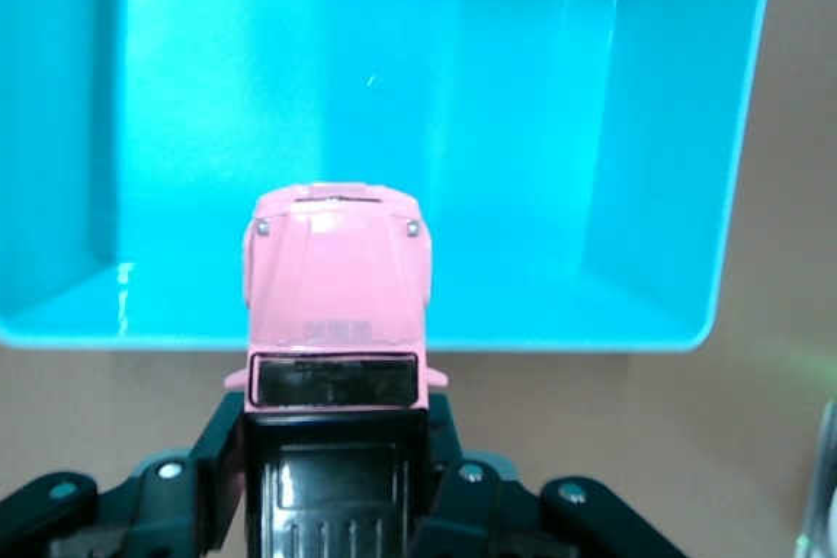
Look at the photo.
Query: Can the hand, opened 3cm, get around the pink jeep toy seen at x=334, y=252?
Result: no
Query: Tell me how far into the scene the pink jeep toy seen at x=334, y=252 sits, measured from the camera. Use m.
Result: approximately 0.146m
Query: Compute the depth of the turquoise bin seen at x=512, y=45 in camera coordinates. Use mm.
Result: approximately 341mm
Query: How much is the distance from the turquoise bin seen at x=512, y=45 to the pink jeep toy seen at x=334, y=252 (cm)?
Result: approximately 24.5cm
